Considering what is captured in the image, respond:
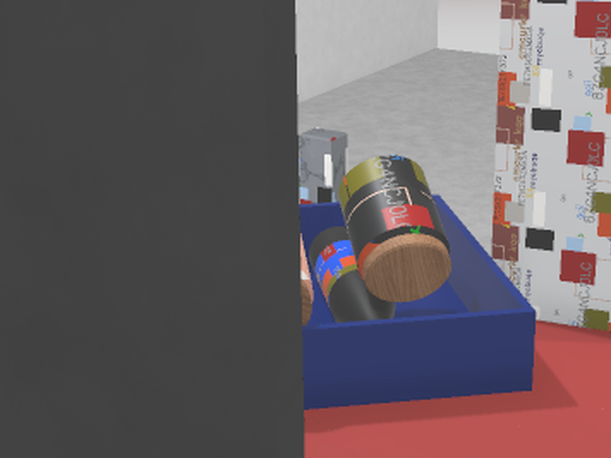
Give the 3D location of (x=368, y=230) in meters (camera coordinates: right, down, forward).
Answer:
(0.056, 0.001, 1.034)

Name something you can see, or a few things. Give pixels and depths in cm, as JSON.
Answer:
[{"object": "jar", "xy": [395, 229], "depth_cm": 101.9}]

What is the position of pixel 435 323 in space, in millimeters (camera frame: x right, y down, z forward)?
(107, 78, 971)

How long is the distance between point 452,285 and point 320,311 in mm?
147

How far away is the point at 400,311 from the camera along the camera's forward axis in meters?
1.15

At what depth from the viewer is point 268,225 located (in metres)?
0.42

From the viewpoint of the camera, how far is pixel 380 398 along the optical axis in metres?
0.99

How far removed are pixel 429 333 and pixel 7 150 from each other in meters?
0.55

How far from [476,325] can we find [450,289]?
224 mm

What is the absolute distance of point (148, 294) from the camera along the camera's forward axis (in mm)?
474

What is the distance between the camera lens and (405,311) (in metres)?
1.15

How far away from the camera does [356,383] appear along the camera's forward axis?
0.98 metres

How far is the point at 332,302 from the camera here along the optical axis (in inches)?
42.94

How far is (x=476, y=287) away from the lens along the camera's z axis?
44.06 inches
